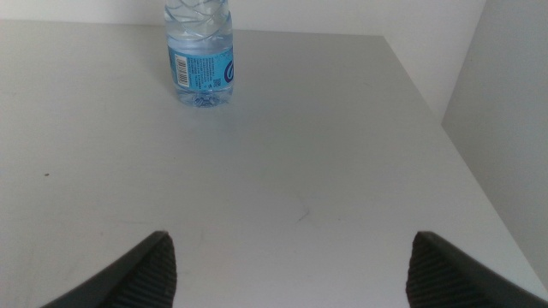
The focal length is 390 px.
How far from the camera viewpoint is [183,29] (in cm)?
36.7

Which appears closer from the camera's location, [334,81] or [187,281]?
[187,281]

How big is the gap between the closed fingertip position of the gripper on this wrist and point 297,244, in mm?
166

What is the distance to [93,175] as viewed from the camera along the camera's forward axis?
12.94 inches

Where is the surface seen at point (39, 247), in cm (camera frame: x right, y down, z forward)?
(-15.7, 6.3, 26.7)

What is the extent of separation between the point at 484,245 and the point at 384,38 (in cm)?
42.2

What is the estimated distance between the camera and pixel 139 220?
291 mm

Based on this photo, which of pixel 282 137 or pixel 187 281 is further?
pixel 282 137

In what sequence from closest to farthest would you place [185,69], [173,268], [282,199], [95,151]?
[173,268], [282,199], [95,151], [185,69]

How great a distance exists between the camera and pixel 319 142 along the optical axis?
0.386 metres

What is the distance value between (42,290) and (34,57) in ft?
1.216

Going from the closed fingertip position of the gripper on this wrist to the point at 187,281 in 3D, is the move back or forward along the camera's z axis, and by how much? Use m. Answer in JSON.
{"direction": "forward", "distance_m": 0.133}

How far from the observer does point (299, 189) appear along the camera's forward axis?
329 millimetres

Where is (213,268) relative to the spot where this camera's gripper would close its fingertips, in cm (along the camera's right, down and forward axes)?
(-4.4, 4.3, 14.2)

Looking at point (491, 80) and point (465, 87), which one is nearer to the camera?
point (491, 80)

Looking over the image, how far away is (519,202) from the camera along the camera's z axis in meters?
0.519

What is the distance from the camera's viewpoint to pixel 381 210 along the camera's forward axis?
1.029 ft

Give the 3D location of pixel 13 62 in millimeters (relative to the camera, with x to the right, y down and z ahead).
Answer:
(-321, -119, 488)

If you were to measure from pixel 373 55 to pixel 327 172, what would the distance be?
29.4 cm

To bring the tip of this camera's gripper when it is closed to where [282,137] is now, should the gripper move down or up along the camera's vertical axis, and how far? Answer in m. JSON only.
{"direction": "up", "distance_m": 0.051}

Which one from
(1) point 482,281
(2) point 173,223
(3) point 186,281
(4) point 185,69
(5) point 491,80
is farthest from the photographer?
(5) point 491,80

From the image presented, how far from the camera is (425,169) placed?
0.360 m

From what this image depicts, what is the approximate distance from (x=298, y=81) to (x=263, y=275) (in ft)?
0.956

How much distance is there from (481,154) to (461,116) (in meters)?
0.085

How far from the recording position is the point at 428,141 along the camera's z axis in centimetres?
39.7

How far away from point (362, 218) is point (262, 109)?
0.179 m

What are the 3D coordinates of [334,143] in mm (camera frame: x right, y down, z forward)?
(66, -13, 386)
